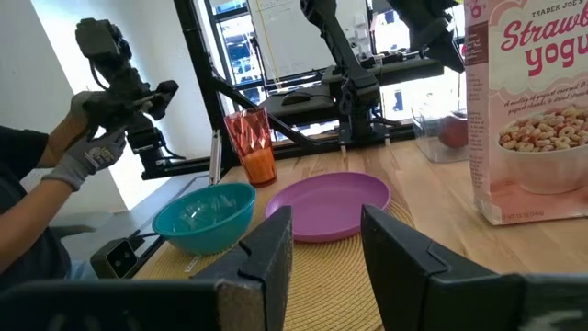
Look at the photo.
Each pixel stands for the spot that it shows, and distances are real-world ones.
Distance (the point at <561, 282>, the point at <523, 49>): 34 cm
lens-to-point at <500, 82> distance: 31 cm
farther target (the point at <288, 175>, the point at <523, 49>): the point at <288, 175>
